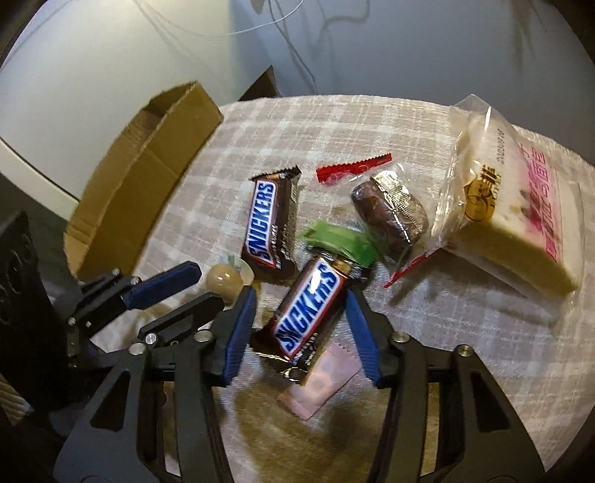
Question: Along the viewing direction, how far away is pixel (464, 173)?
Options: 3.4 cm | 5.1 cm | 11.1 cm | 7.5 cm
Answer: 7.5 cm

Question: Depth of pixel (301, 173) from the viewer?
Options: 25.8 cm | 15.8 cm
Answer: 15.8 cm

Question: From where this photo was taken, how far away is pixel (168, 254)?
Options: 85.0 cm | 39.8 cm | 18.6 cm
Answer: 18.6 cm

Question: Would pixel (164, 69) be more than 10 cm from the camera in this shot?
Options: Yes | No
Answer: Yes

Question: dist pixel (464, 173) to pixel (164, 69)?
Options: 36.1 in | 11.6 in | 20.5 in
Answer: 20.5 in

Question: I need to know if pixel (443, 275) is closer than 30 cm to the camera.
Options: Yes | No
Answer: Yes

